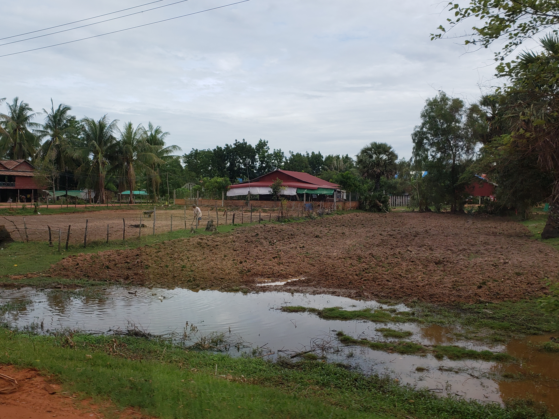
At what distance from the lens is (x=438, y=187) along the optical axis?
38719mm

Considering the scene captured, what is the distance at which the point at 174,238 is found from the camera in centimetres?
1894

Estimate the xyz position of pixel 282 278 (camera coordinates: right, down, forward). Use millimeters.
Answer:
(94, 2057, 12711)

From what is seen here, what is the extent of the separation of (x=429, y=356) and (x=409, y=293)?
386 centimetres

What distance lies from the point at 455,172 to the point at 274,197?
16.8m

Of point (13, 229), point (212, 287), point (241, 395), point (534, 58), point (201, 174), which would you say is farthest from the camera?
point (201, 174)

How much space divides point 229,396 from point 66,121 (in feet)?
168

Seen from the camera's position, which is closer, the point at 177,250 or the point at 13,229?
the point at 177,250

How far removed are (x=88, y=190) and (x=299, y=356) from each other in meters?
46.3

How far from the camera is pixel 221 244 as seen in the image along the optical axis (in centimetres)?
1766

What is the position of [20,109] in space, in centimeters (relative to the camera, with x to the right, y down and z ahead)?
(-2813, -1091, 4606)

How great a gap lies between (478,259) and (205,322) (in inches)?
382

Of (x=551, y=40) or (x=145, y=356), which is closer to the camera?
(x=145, y=356)

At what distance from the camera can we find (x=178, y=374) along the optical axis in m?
5.20

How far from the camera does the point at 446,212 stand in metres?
41.3

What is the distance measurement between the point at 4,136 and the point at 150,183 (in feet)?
49.7

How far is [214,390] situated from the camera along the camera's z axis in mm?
4719

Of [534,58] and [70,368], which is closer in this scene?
[70,368]

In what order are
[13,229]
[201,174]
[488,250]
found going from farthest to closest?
[201,174] > [13,229] > [488,250]

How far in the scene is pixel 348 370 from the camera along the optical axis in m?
6.22

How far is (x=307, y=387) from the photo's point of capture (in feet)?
17.3

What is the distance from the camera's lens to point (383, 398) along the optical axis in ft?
17.0

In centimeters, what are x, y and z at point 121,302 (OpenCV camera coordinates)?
(-371, 218, 997)
